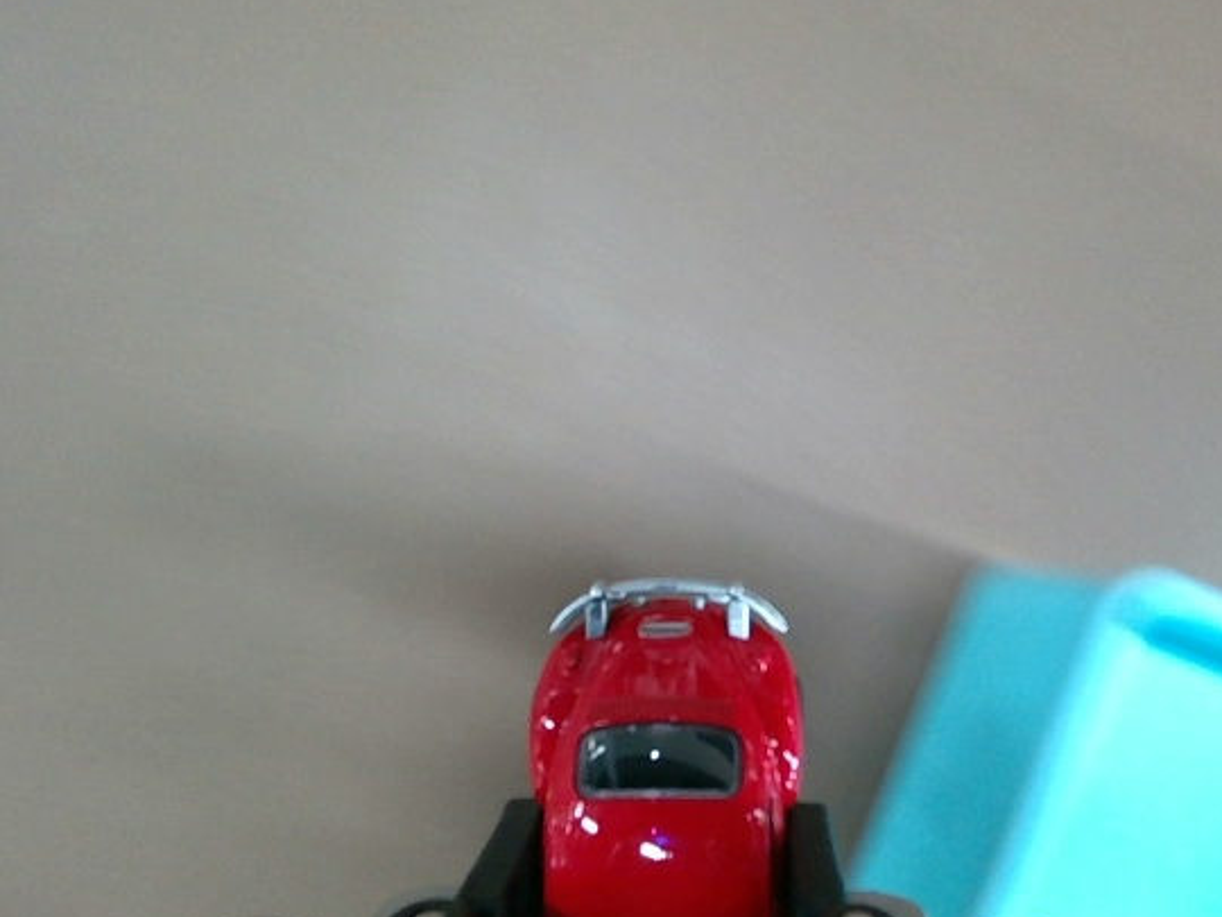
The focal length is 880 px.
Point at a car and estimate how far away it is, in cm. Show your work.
Position in the image: (666, 734)
Edge pixels: (544, 827), (784, 827)
Size in pixels = 784 - 544 = 240 px
Actual size ≈ 3.6 cm
Distance = focal length * actual size / size in pixels = 880 * 3.6 / 240 = 13.2 cm
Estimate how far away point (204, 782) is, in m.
0.274
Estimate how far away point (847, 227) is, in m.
0.277
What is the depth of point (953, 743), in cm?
25.3
